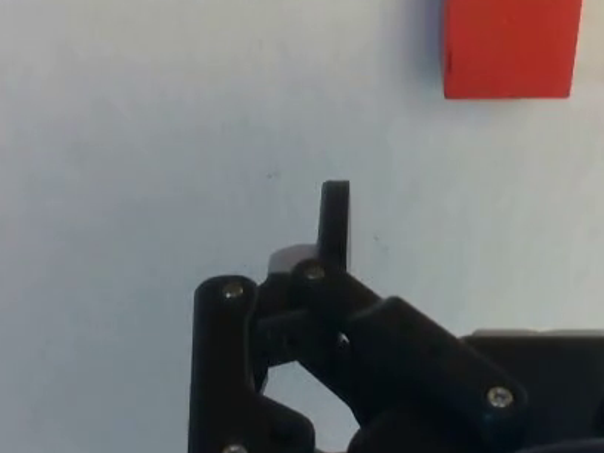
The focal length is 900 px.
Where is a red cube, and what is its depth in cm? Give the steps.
Pixel: (512, 8)
Endpoints: (444, 28), (578, 28)
Apparent span = 578 - 444 = 134 px
Actual span ≈ 4.8 cm
Depth = focal length * actual span / apparent span = 900 * 4.8 / 134 = 32.2 cm
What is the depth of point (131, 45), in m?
0.386
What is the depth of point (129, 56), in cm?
38.9
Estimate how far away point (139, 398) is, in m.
0.518
